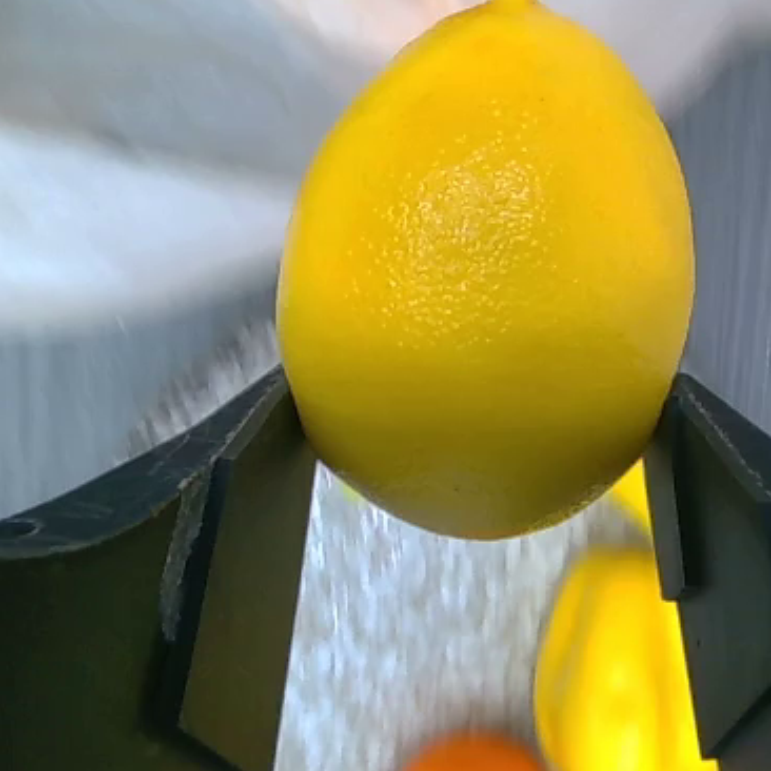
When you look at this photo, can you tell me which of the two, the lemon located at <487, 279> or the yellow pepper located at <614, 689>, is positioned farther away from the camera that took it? The yellow pepper
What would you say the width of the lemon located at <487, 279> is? 6.1 centimetres
